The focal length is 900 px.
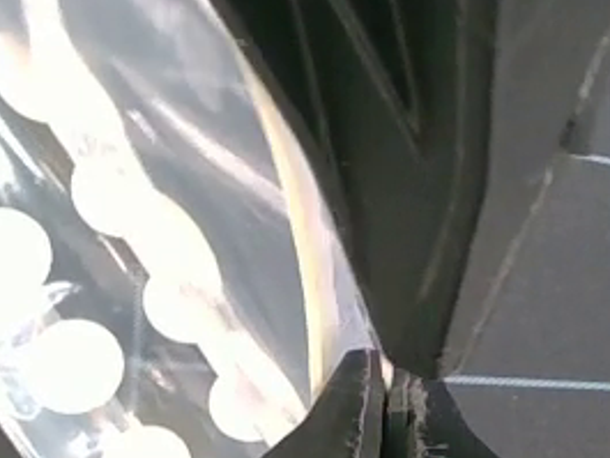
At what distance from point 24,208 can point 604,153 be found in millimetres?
252

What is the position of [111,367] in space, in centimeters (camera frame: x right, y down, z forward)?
(-6.3, 4.6, 30.4)

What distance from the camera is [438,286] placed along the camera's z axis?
0.317 ft

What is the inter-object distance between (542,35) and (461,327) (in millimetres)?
45

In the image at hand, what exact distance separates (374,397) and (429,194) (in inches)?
1.48

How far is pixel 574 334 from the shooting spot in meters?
0.38

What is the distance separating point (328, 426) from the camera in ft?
0.34

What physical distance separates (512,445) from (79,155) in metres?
0.20

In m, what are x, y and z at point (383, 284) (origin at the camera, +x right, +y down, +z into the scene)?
(0.009, 0.007, 0.107)

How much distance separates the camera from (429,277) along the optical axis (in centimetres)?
9.7

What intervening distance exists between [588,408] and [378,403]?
287mm

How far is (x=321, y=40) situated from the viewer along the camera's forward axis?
98mm

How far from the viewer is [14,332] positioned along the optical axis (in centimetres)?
29.8

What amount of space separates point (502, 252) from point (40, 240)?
0.24 metres

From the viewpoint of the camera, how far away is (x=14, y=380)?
29.3cm

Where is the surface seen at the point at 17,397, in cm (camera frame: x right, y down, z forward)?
(-9.0, 5.3, 29.1)

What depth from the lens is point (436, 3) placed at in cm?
7.2

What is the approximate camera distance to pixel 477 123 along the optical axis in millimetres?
74
